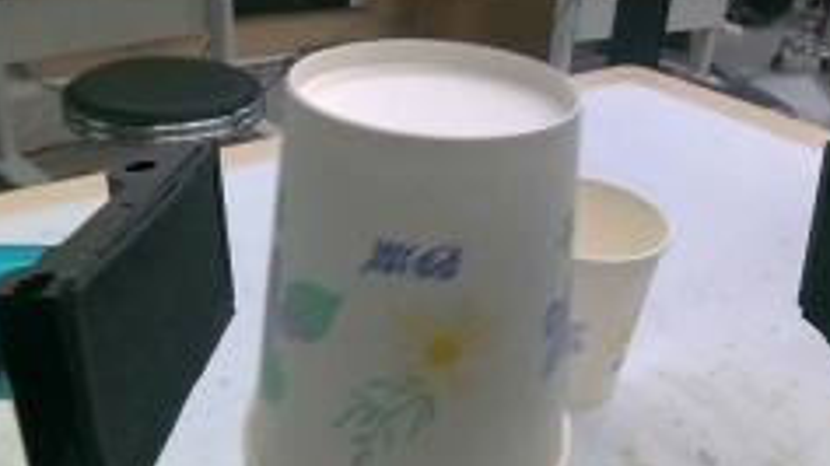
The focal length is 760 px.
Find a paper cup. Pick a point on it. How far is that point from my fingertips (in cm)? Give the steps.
Where the fingertips would meet: pixel (518, 216), depth ≈ 11.2 cm
Paper cup: pixel (407, 411), depth ≈ 12.9 cm
Forward = object depth - fingertip depth = 12.9 - 11.2 = 1.7 cm
Right of the fingertips ≈ -1.7 cm
Down from the fingertips ≈ 3.4 cm
Total distance = √(forward² + right² + down²) = √(1.7² + (-1.7)² + 3.4²) = 4.2 cm
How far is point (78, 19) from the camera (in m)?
1.780
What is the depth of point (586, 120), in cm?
64.4
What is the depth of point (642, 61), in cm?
151.0
